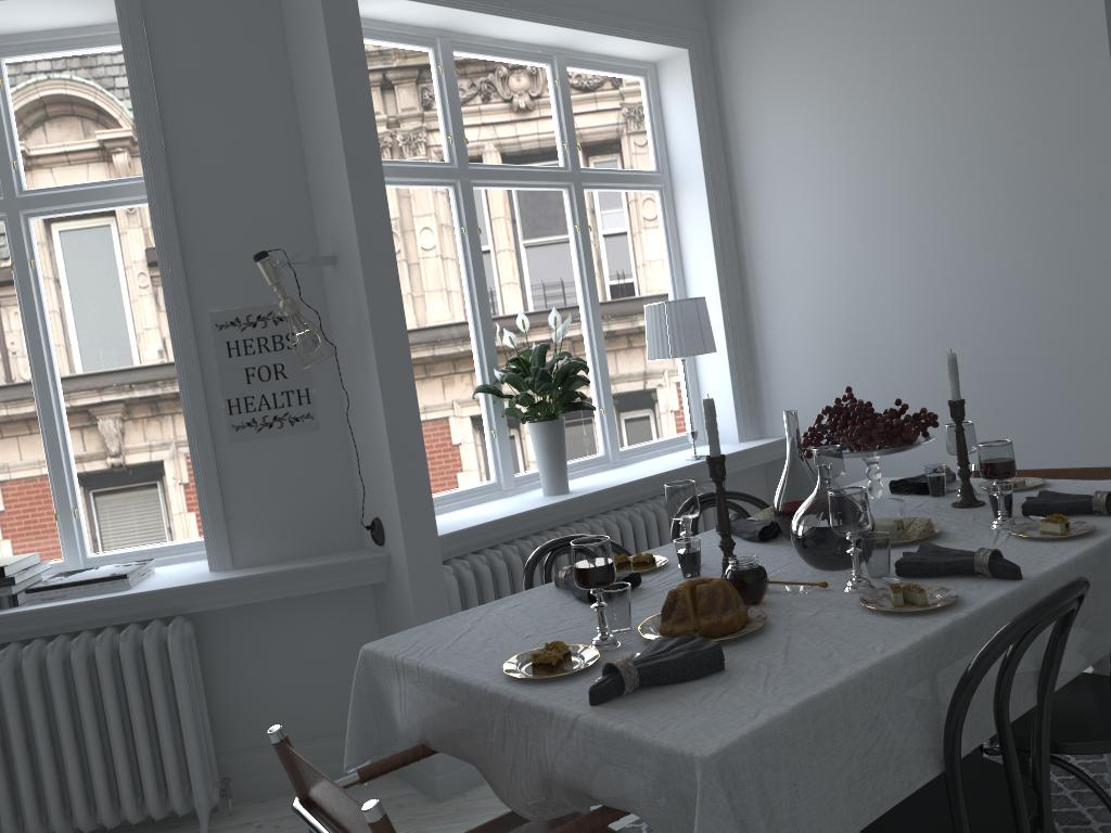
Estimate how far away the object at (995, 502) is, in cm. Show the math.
Opposite edges: (1002, 480), (1002, 523)
Actual span ≈ 11.2 cm
Apparent span = 523 − 480 = 43 px
Focal length ≈ 960 px
Distance = focal length × actual span / apparent span = 960 × 11.2 / 43 = 250.0 cm
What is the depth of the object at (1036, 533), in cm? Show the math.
Opposite edges: (1008, 529), (1095, 529)
Actual span ≈ 20.3 cm
Apparent span = 1095 − 1008 = 87 px
Distance = focal length × actual span / apparent span = 960 × 20.3 / 87 = 224.0 cm
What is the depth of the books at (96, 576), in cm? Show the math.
Opposite edges: (28, 587), (146, 573)
Actual span ≈ 42.4 cm
Apparent span = √((146 − 28)² + (587 − 573)²) = 119 px
Distance = focal length × actual span / apparent span = 960 × 42.4 / 119 = 342.1 cm
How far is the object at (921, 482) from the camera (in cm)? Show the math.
Opposite edges: (890, 491), (955, 475)
Actual span ≈ 21.3 cm
Apparent span = √((955 − 890)² + (491 − 475)²) = 67 px
Distance = focal length × actual span / apparent span = 960 × 21.3 / 67 = 305.2 cm
